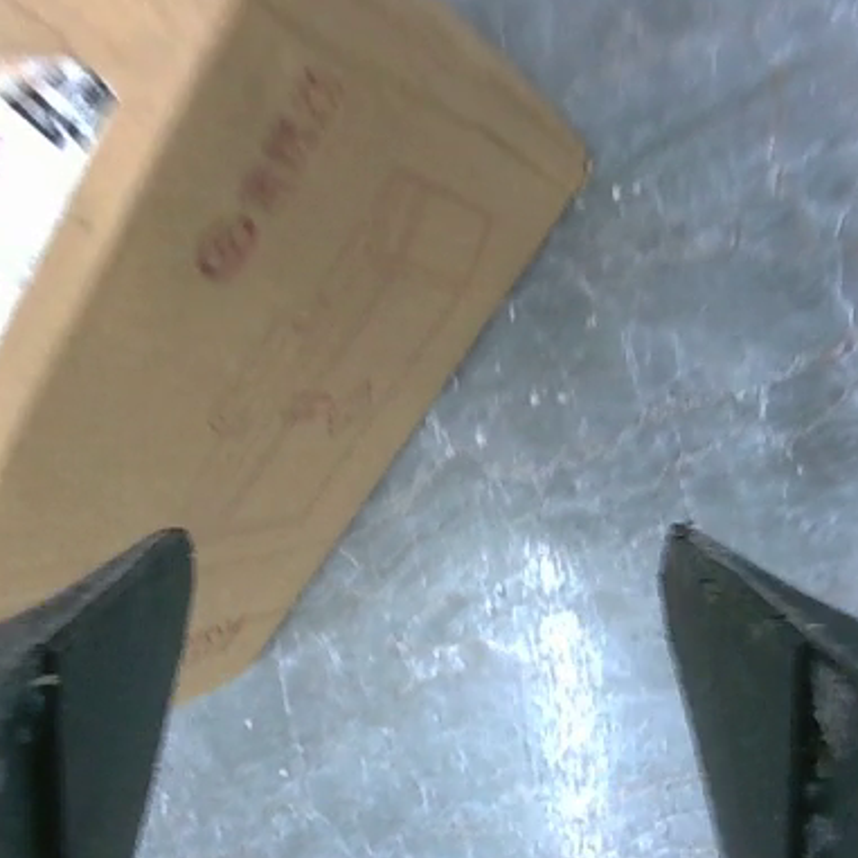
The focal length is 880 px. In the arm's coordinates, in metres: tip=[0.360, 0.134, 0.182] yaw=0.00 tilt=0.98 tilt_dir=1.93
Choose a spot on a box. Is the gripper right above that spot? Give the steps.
Box: pixel (244, 190)
Going straight down, the gripper lands at: (655, 499)
Offset right in the picture: about -0.046 m
Offset up in the picture: about 0.071 m
Picture right, in the arm's axes = (cos(yaw), sin(yaw)) = (cos(0.00), sin(0.00)) = (1.000, 0.000)
Picture up, in the arm's axes = (-sin(yaw), cos(yaw)) = (0.000, 1.000)
Move = offset right * picture right + offset up * picture up = -0.046 * (1.000, 0.000) + 0.071 * (0.000, 1.000) = (-0.046, 0.071) m
Goal = tip + move = (0.360, 0.134) + (-0.046, 0.071) = (0.314, 0.205) m
Distance to move = sqrt((-0.046)^2 + 0.071^2) = 0.085 m
Lined up (within 0.02 m)? 0.085 >= 0.02, so no
